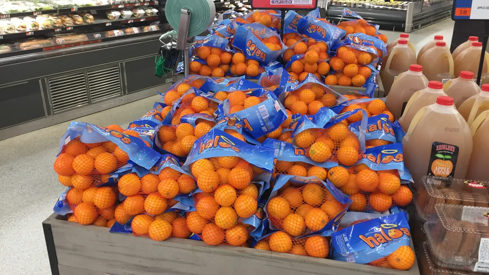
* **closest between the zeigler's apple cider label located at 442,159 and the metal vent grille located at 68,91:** the zeigler's apple cider label
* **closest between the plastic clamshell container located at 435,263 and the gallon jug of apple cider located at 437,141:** the plastic clamshell container
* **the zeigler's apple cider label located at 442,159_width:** 7.8 cm
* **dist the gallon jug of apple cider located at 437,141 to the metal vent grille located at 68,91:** 308.8 cm
